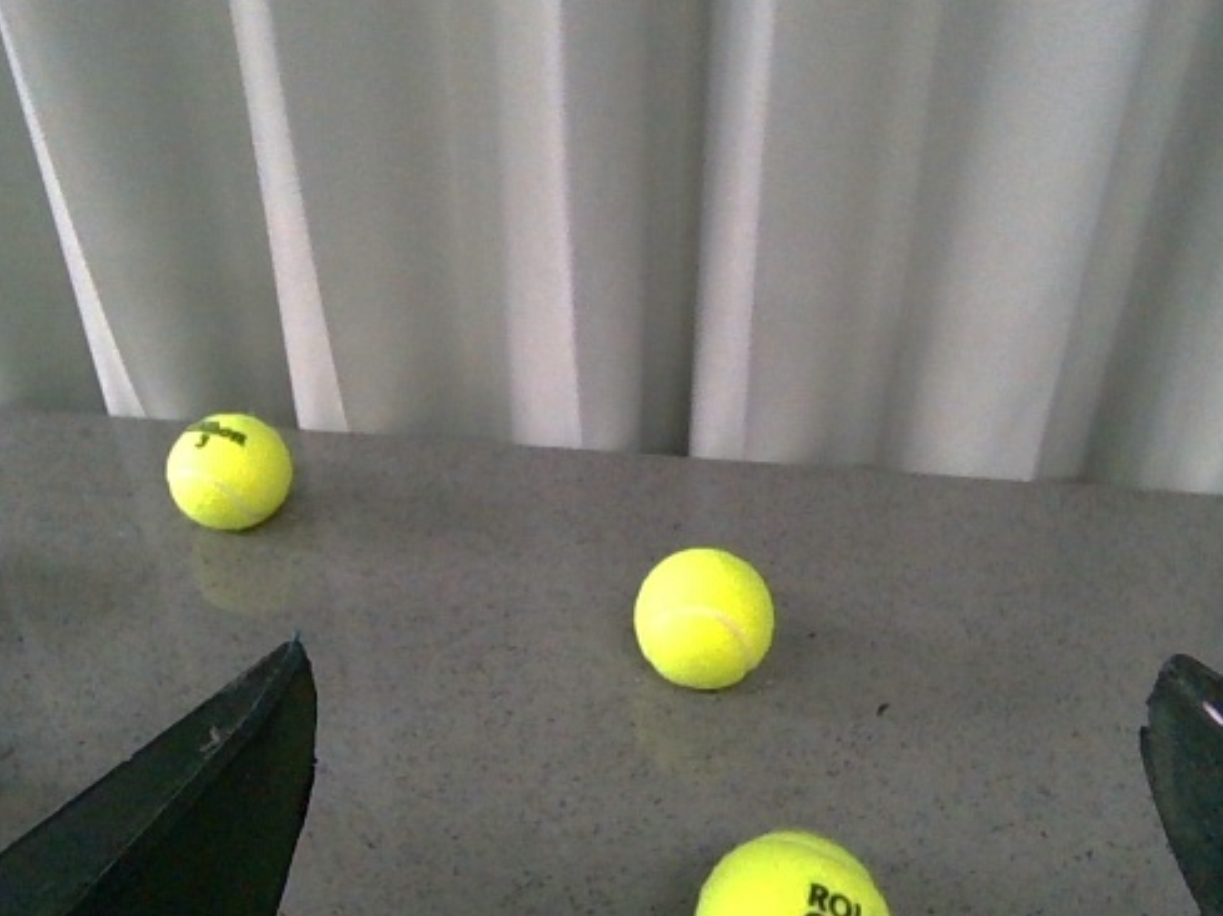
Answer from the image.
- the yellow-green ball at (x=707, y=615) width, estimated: 65mm.
